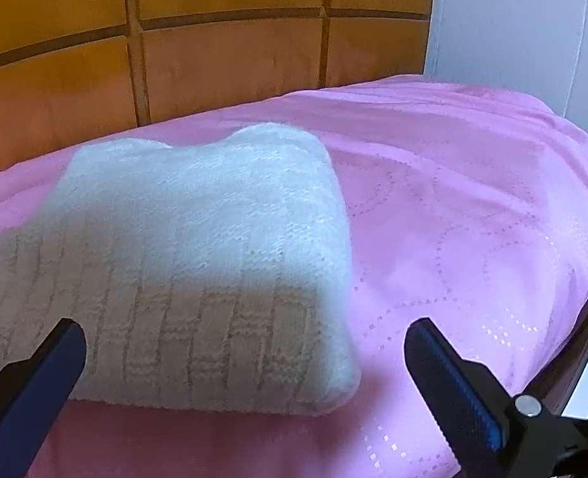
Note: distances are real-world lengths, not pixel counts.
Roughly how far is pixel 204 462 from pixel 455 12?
0.97 meters

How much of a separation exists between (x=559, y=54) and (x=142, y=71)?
2.731 ft

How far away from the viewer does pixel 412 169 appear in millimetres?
449

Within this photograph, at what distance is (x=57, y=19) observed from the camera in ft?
1.36

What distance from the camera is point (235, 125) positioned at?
0.58 meters

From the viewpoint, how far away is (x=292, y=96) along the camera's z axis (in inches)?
27.32

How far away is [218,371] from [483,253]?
0.933 ft

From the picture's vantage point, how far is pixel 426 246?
348 mm

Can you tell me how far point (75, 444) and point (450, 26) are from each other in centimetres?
101.3

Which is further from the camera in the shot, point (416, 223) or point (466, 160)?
point (466, 160)

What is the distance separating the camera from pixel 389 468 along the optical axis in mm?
205

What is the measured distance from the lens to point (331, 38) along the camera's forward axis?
0.70 meters

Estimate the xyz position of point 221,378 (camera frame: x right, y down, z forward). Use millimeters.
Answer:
(-30, 61, 161)

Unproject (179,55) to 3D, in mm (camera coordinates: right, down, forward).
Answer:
(-179, -295, 562)

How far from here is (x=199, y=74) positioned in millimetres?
602

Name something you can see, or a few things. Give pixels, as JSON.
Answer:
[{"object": "cream knitted garment", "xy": [179, 271]}]

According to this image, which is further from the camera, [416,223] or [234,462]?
[416,223]

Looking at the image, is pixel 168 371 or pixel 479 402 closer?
pixel 479 402
